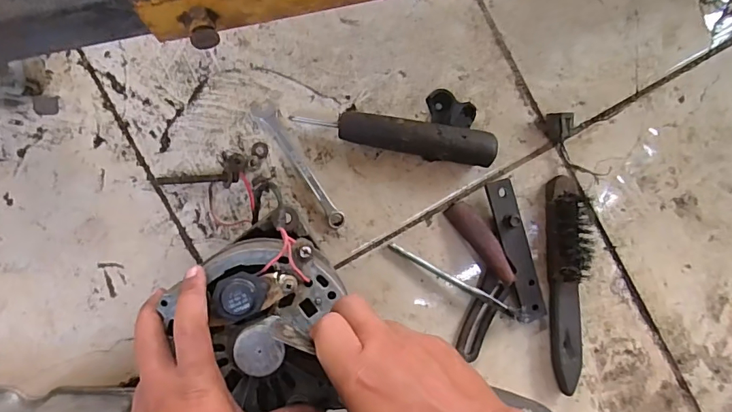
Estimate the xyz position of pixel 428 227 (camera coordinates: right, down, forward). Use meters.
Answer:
(0.069, 0.024, 0.507)

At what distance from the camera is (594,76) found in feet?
1.737

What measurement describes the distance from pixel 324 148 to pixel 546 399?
374mm

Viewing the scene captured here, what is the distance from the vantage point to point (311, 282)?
13.10 inches

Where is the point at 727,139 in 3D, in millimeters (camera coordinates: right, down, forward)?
(433, -79, 551)

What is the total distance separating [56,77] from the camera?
1.486 ft

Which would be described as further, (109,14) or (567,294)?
(567,294)

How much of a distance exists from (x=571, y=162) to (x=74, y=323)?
1.797ft

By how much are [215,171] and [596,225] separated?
43.1cm

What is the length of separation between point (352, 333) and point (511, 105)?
0.352 meters

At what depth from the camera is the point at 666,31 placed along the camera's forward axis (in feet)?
1.759

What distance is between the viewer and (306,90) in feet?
1.598

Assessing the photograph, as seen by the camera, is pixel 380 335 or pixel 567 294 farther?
pixel 567 294

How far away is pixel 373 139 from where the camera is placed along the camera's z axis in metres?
0.478

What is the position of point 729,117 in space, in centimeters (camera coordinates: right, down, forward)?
(43.4, -10.5, 54.8)

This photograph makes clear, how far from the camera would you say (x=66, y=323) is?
447 millimetres

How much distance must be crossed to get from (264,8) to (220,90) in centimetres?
14.2

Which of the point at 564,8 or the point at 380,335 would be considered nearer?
the point at 380,335

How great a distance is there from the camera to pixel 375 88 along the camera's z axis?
19.59 inches

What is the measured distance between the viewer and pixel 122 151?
18.19 inches

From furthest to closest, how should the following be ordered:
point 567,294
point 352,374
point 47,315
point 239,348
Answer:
point 567,294
point 47,315
point 239,348
point 352,374

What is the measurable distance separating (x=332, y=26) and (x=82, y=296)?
1.220ft

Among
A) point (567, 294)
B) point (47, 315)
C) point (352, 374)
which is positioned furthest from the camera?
point (567, 294)
